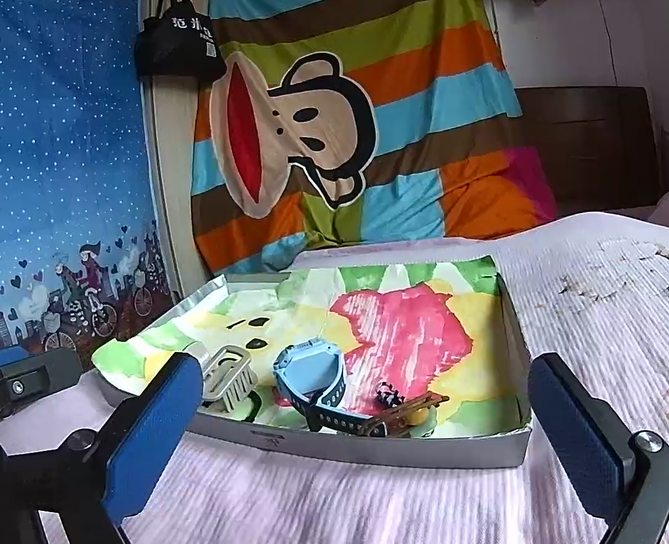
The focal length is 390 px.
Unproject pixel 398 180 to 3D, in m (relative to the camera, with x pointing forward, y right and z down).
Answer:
(1.325, 0.221, -0.319)

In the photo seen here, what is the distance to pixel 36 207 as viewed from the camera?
29.80 inches

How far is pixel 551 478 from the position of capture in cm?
17.4

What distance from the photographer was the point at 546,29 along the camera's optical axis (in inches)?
49.07

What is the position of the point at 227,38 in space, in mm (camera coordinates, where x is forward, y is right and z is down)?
(1411, -474, -979)

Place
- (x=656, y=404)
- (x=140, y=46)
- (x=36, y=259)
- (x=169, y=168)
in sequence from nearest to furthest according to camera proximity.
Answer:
1. (x=656, y=404)
2. (x=36, y=259)
3. (x=140, y=46)
4. (x=169, y=168)

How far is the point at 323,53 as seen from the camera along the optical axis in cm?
146.4

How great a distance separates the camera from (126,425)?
74 millimetres

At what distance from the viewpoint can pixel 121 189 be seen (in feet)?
3.403

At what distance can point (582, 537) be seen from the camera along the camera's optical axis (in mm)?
127

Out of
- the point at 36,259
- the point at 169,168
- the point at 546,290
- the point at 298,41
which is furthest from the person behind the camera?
the point at 298,41

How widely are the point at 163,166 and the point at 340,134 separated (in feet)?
2.251

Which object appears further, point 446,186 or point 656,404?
point 446,186

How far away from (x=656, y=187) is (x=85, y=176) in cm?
207.0

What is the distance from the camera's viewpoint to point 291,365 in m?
0.289

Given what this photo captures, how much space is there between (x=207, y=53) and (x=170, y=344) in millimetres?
1216

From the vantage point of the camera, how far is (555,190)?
136.9cm

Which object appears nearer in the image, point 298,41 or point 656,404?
point 656,404

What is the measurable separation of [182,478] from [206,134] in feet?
4.684

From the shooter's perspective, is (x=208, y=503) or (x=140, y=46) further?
(x=140, y=46)

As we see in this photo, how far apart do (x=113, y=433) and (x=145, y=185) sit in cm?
126.5

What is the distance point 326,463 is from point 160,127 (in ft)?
4.465

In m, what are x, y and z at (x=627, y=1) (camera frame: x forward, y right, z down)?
(1.052, 1.295, -1.190)
